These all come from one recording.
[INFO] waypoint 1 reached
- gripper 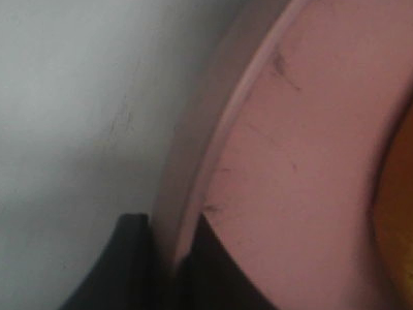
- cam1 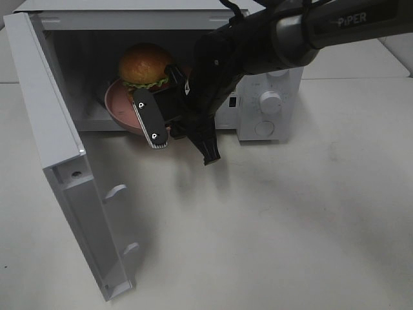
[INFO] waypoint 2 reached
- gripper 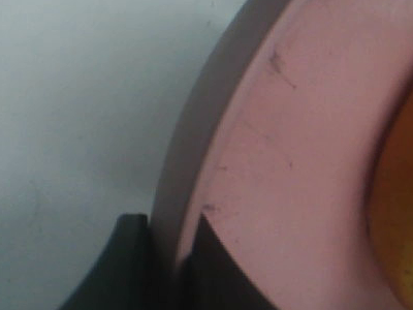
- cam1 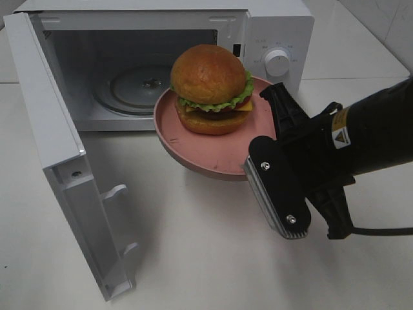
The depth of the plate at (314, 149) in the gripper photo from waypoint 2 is 138 millimeters.
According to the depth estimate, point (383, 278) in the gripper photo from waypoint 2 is 167 millimeters from the camera.
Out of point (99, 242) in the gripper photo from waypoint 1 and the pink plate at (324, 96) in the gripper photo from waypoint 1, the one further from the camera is point (99, 242) in the gripper photo from waypoint 1.
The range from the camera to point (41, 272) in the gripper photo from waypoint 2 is 250 millimeters.
